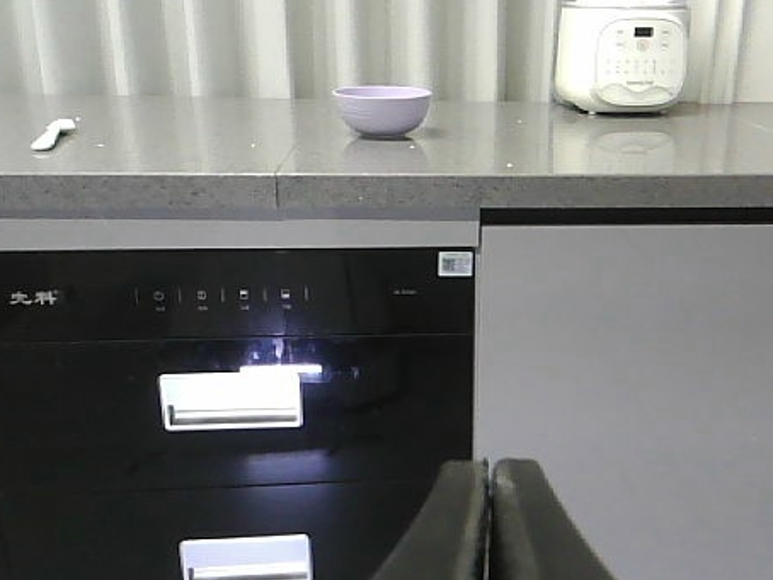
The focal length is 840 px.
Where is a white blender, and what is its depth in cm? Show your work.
Pixel: (624, 19)
Endpoints: (559, 21), (688, 21)
Size in pixels = 688 - 559 = 129 px
Actual size ≈ 21.0 cm
Distance from the camera = focal length × actual size / size in pixels = 840 × 21.0 / 129 = 136.7 cm
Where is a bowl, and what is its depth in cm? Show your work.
Pixel: (375, 109)
Endpoints: (339, 111), (426, 111)
Size in pixels = 426 - 339 = 87 px
Actual size ≈ 11.4 cm
Distance from the camera = focal length × actual size / size in pixels = 840 × 11.4 / 87 = 110.1 cm
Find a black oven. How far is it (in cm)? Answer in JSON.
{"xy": [200, 439], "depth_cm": 104.9}
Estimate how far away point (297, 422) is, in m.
1.054
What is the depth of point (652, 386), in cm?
107.9
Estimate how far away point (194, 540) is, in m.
1.103
